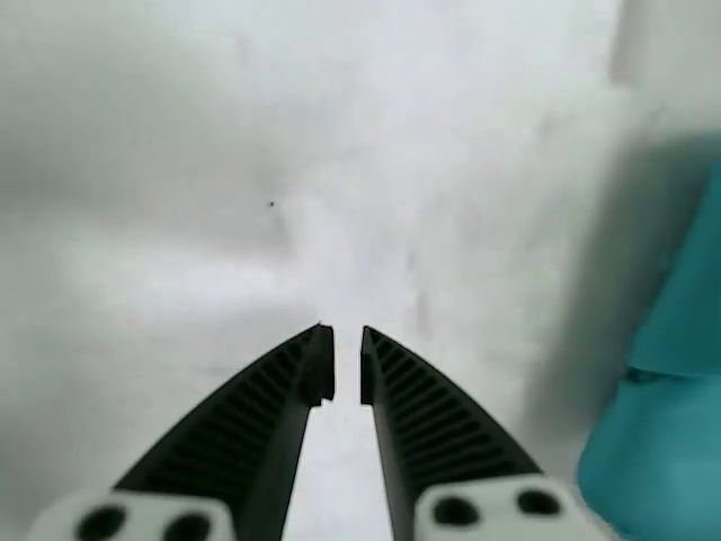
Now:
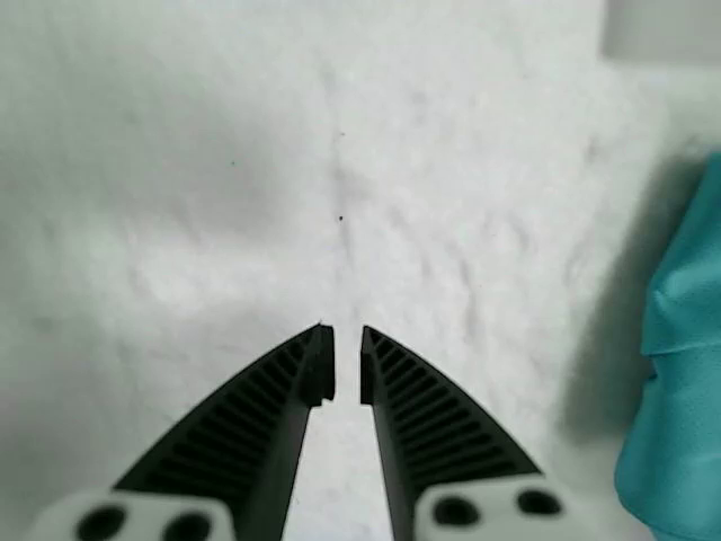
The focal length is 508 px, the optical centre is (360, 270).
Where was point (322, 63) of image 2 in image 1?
[236, 32]
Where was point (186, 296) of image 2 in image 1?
[115, 289]
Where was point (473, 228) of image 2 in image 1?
[418, 213]
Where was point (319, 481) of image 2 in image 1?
hidden
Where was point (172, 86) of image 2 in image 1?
[72, 60]
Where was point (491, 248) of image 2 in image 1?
[439, 235]
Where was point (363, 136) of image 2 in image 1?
[289, 114]
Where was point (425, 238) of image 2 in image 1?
[367, 225]
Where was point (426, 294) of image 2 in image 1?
[372, 284]
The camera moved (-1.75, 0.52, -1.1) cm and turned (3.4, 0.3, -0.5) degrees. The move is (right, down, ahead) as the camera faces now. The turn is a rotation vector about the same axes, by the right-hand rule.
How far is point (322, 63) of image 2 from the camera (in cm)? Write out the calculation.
Match in image 1: (236, 32)
Lens distortion: small
Corrected for the turn = (236, 32) rotated by (-3.4, -0.3, 0.5) degrees = (238, 66)
Shift in x = 238 − 322 = -84 px
Pixels from centre = 238 − 360 = -122 px
Depth = (focal length × move right − pixels from centre × move ahead) ÷ shift = (508 × (-1.75) − (-122) × (-1.1)) ÷ (-84) = (-889 − 134.2) ÷ (-84) = -1023.2 ÷ (-84) = 12.2 cm
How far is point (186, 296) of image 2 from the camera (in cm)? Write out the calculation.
Match in image 1: (115, 289)
Lens distortion: small
Corrected for the turn = (115, 289) rotated by (-3.4, -0.3, 0.5) degrees = (110, 317)
Shift in x = 110 − 186 = -76 px
Pixels from centre = 110 − 360 = -250 px
Depth = (focal length × move right − pixels from centre × move ahead) ÷ shift = (508 × (-1.75) − (-250) × (-1.1)) ÷ (-76) = (-889 − 275) ÷ (-76) = -1164 ÷ (-76) = 15.3 cm
